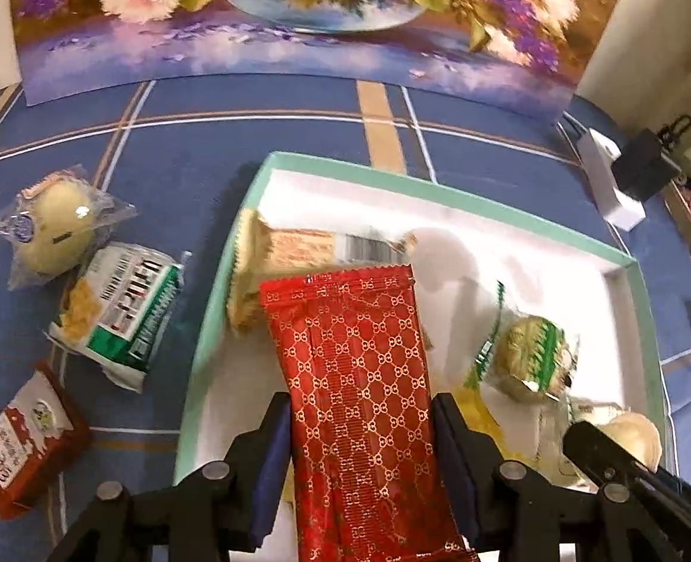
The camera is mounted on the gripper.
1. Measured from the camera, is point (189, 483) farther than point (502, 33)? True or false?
False
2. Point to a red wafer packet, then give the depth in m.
(362, 412), 0.101 meters
